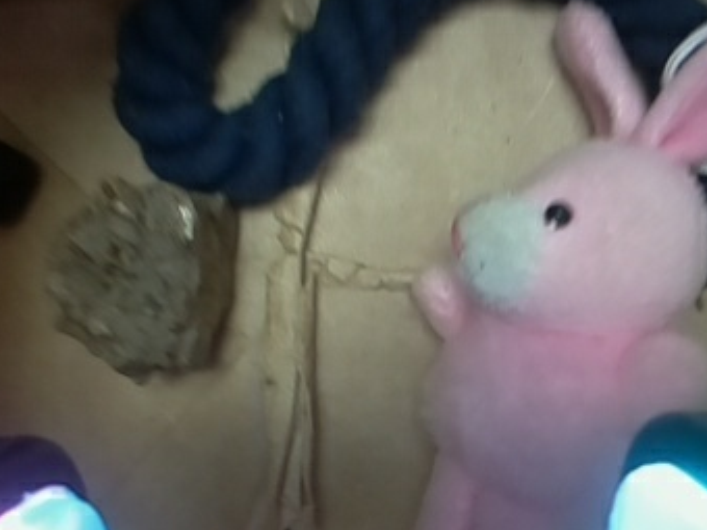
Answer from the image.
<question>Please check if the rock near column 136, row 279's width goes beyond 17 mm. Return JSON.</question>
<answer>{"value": true}</answer>
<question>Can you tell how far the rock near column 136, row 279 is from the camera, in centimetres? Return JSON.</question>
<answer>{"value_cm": 11.4}</answer>
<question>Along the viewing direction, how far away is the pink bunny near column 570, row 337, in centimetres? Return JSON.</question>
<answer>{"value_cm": 10.3}</answer>
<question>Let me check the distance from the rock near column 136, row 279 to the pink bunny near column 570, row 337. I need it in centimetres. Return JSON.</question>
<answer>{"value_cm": 7.0}</answer>
